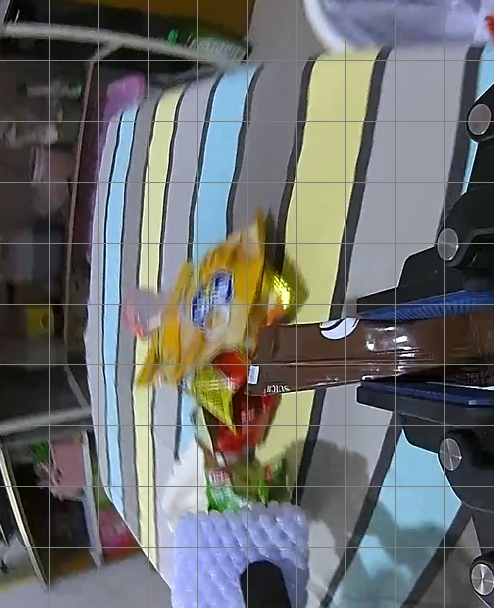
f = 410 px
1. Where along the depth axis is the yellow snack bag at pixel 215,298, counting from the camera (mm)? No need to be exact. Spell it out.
Two hundred forty-six millimetres.
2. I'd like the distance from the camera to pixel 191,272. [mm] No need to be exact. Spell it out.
Three hundred five millimetres.
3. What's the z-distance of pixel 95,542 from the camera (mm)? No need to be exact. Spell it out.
One thousand two hundred forty-eight millimetres.
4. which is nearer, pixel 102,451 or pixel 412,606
Pixel 412,606.
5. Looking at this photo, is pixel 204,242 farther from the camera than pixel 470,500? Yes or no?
Yes.
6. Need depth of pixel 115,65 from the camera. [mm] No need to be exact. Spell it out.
One thousand eighty-seven millimetres.
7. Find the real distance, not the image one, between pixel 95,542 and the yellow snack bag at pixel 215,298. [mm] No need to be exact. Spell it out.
One thousand four hundred thirty-one millimetres.
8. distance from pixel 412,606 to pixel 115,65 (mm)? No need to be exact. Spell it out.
One thousand three hundred ninety-six millimetres.
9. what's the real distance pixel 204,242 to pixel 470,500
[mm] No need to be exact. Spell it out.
Two hundred sixty-nine millimetres.
